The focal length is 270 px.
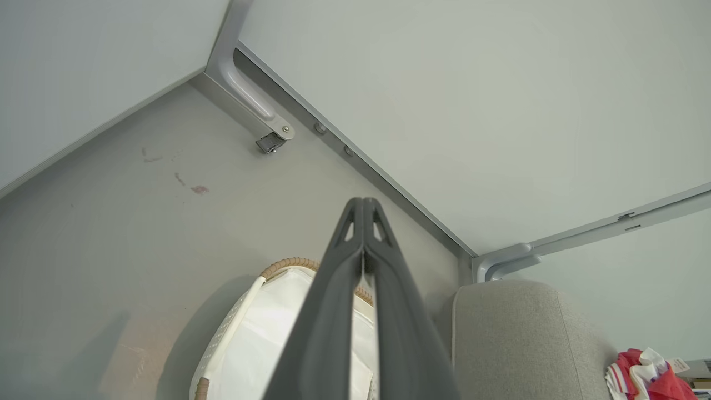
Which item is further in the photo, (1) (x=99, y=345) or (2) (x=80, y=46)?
(1) (x=99, y=345)

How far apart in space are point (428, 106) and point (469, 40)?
0.477 ft

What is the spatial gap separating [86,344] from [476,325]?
0.642 m

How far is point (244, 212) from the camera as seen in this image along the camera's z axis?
1.709ft

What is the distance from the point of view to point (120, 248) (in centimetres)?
37.6

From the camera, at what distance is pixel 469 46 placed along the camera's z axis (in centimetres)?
49.5

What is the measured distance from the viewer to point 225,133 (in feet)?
1.867

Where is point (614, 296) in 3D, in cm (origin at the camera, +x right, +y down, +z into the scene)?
(85.8, 35.2, 86.2)

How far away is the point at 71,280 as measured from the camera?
0.328 meters

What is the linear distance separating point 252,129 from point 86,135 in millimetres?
311

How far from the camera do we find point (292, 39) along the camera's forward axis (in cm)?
56.4

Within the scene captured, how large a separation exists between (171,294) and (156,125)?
0.987 feet

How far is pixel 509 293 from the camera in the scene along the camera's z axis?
0.568 metres

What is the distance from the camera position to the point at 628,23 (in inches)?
16.02

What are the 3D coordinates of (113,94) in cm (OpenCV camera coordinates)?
(-30.7, -12.1, 32.8)

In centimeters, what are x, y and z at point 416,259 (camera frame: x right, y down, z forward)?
(18.0, 20.4, 80.2)

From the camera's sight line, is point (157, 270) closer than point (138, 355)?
No

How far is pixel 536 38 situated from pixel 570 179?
0.352m

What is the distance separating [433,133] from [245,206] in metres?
0.443

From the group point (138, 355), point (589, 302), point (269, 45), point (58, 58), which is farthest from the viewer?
point (589, 302)

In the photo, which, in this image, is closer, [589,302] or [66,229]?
[66,229]

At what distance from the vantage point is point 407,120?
2.056 feet

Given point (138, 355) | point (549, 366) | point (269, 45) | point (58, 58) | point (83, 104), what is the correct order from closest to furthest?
point (58, 58) < point (83, 104) < point (138, 355) < point (549, 366) < point (269, 45)
